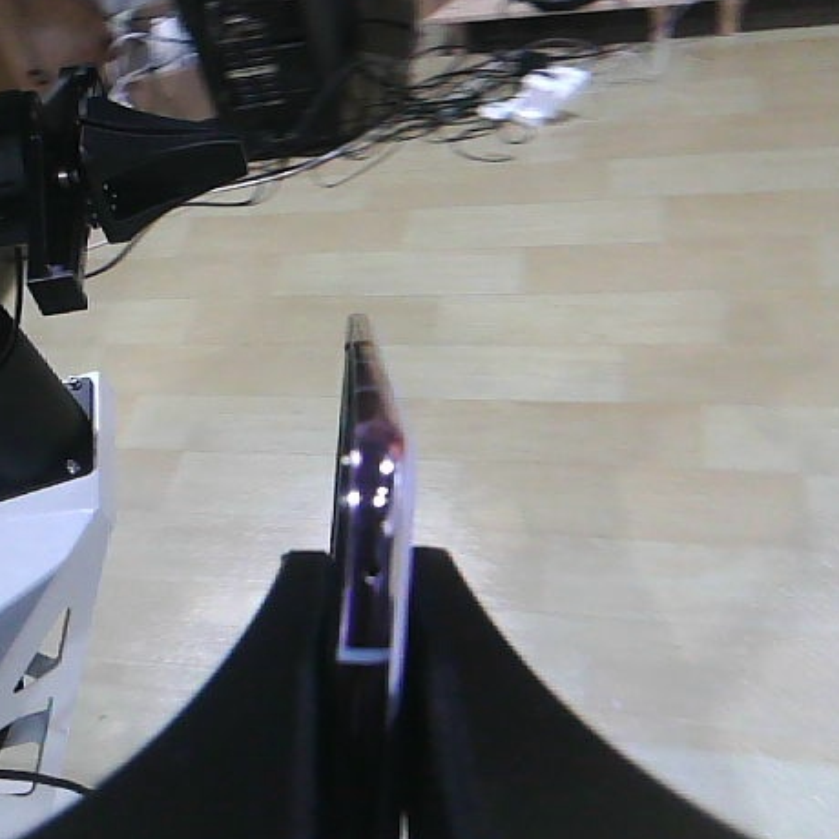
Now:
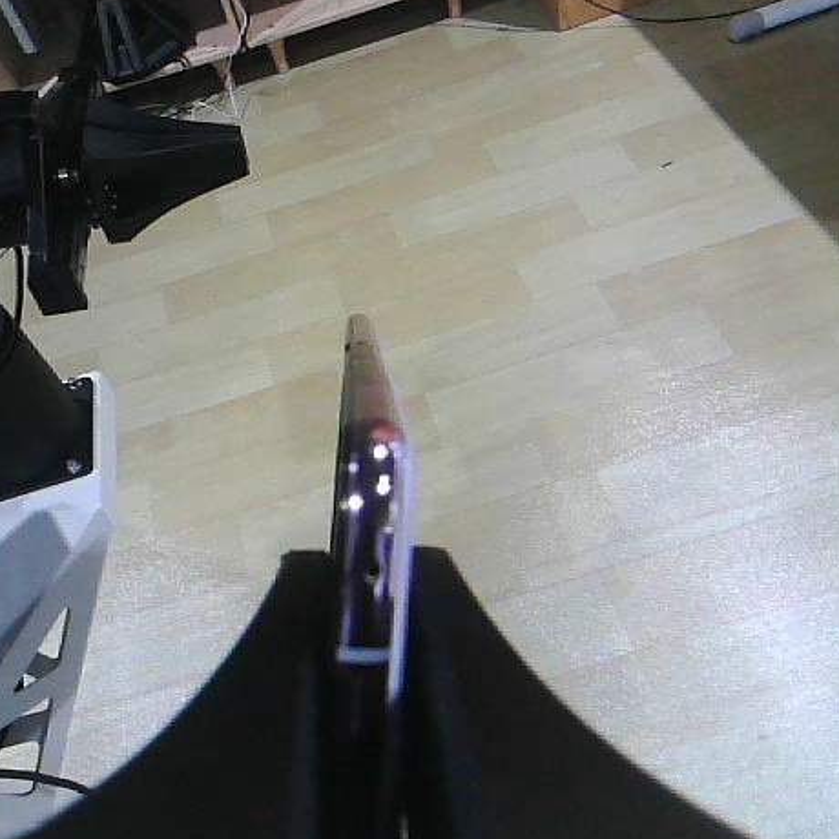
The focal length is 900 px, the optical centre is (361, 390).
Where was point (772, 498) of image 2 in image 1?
out of view
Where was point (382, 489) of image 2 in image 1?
moved
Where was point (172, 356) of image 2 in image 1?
[518, 329]
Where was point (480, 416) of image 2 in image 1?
out of view
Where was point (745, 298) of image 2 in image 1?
out of view
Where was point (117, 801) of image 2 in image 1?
on the gripper
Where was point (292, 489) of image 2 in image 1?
[616, 529]
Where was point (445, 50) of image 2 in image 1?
out of view
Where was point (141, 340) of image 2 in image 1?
[489, 300]
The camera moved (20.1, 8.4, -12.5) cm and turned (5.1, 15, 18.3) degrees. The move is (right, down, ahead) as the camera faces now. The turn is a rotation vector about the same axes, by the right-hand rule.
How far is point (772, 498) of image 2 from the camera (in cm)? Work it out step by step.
Match in image 1: out of view, so can't triangulate
Depth by eye: about 127.7 cm
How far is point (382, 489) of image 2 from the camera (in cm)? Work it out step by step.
Match in image 1: it moved, so can't triangulate
Depth by eye: about 10.1 cm
